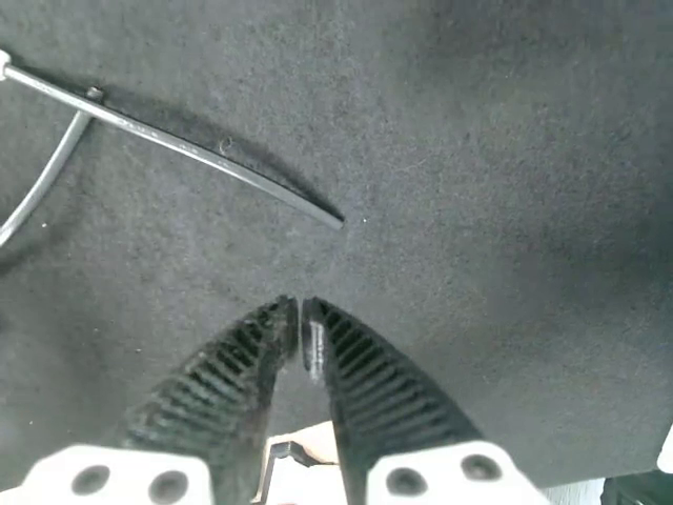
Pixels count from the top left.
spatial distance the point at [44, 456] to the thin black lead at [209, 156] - 9 inches
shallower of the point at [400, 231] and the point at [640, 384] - the point at [400, 231]
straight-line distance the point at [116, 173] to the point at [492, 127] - 5 inches
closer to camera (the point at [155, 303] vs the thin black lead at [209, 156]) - the thin black lead at [209, 156]
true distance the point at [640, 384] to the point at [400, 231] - 6 inches
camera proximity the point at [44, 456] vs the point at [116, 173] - the point at [116, 173]
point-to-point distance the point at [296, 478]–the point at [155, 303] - 5 inches
